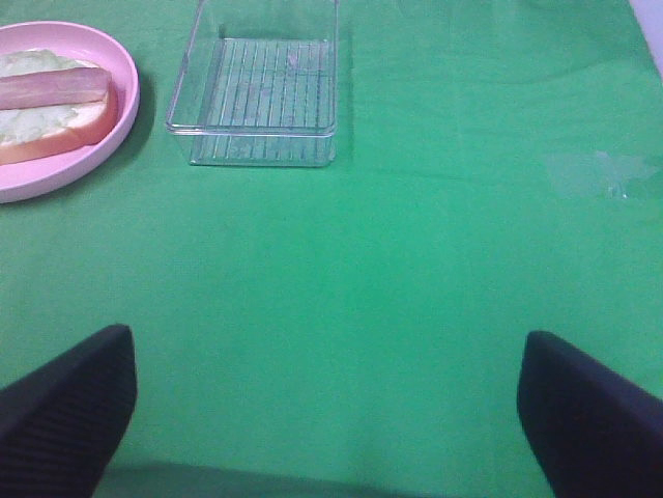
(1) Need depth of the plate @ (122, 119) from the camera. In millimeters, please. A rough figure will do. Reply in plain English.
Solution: 422 mm.
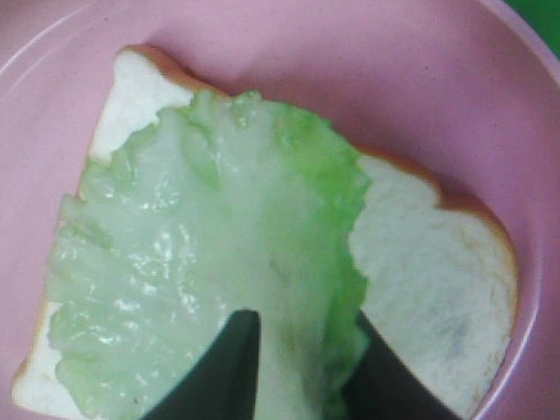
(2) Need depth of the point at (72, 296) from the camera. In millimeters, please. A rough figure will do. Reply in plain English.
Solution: 137 mm.
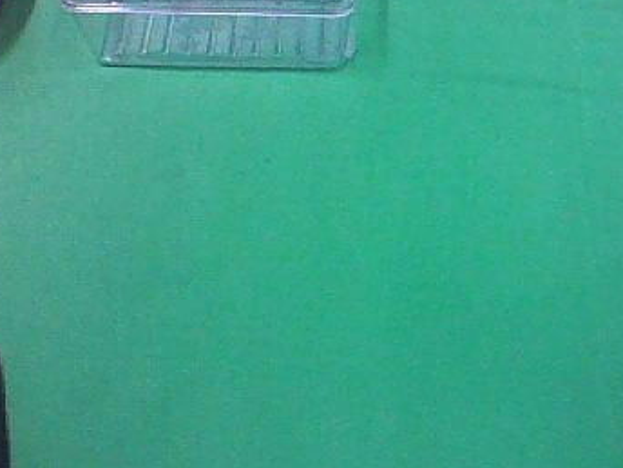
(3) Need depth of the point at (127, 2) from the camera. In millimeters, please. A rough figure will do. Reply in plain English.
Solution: 399 mm.
